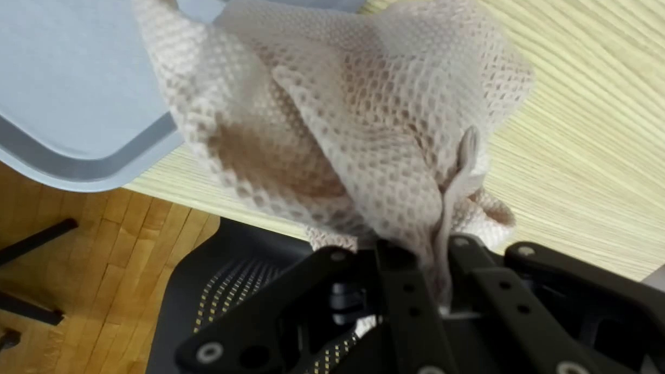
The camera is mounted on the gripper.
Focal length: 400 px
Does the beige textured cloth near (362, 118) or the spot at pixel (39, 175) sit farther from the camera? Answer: The spot at pixel (39, 175) is more distant.
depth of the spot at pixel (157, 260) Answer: Its depth is about 141 centimeters.
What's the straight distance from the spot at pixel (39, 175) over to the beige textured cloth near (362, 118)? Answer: Looks like 27 centimeters.
